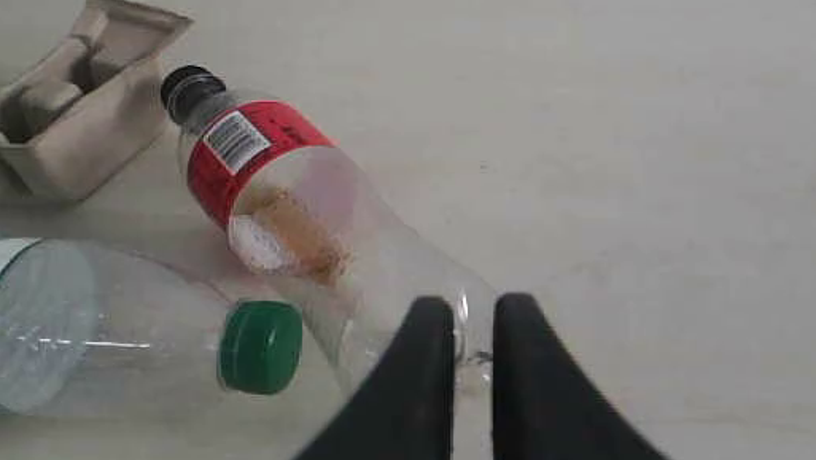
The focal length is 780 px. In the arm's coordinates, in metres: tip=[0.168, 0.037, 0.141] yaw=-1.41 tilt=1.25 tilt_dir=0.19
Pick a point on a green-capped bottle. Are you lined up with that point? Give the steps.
Green-capped bottle: at (67, 325)
Spot straight below the gripper: below the image
Gap right in the image ~ -0.155 m
Gap up in the image ~ 0.105 m
Image right, in the arm's axes = (cos(yaw), sin(yaw)) = (cos(-1.41), sin(-1.41)) = (0.160, -0.987)
Image up, in the arm's axes = (-sin(yaw), cos(yaw)) = (0.987, 0.160)
Move = gap right * image right + gap up * image up = -0.155 * (0.160, -0.987) + 0.105 * (0.987, 0.160) = (0.079, 0.170) m
Goal = tip + move = (0.168, 0.037) + (0.079, 0.170) = (0.247, 0.207) m
Distance to move = sqrt(0.079**2 + 0.170**2) = 0.187 m
Lined up (within 0.02 m)? 0.187 >= 0.02, so no
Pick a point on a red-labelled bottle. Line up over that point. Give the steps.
Red-labelled bottle: at (290, 198)
Spot straight below the gripper: below the image
Gap right in the image ~ -0.084 m
Gap up in the image ~ 0.159 m
Image right, in the arm's axes = (cos(yaw), sin(yaw)) = (cos(-1.41), sin(-1.41)) = (0.160, -0.987)
Image up, in the arm's axes = (-sin(yaw), cos(yaw)) = (0.987, 0.160)
Move = gap right * image right + gap up * image up = -0.084 * (0.160, -0.987) + 0.159 * (0.987, 0.160) = (0.143, 0.108) m
Goal = tip + move = (0.168, 0.037) + (0.143, 0.108) = (0.311, 0.145) m
Distance to move = sqrt(0.143**2 + 0.108**2) = 0.179 m
Already lined up (within 0.02 m)? 0.179 >= 0.02, so no
